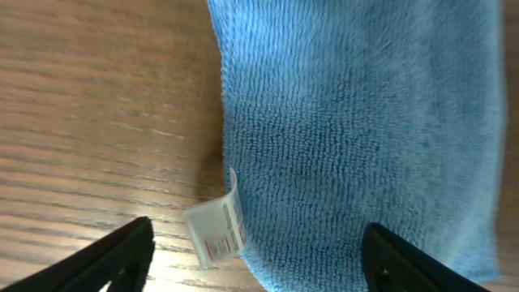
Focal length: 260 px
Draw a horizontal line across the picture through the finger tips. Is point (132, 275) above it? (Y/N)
N
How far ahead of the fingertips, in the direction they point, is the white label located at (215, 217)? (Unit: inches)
Around 0.5in
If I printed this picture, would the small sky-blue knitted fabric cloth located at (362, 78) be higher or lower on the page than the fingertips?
Higher
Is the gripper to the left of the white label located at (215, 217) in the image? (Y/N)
N
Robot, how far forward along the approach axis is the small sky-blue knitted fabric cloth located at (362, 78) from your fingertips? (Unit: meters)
Around 0.058m
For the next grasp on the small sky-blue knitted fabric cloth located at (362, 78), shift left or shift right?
Right
